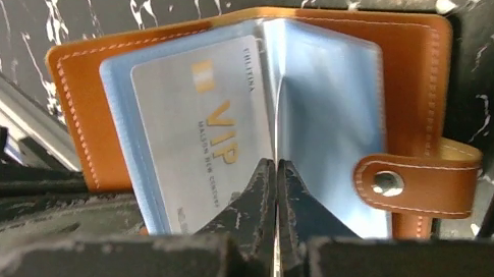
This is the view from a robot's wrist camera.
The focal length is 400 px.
Is the gap between the fingertips and the card holder at [414, 41] smaller than 100 mm?
A) Yes
B) No
A
For alignment with the thin card at [205, 124], what lateral step should the arm take?
A) right by 27 mm
B) left by 27 mm
B
How far forward, along the gripper's axis, is the thin card at [205, 124] from the tips of the jaws?
12 mm.
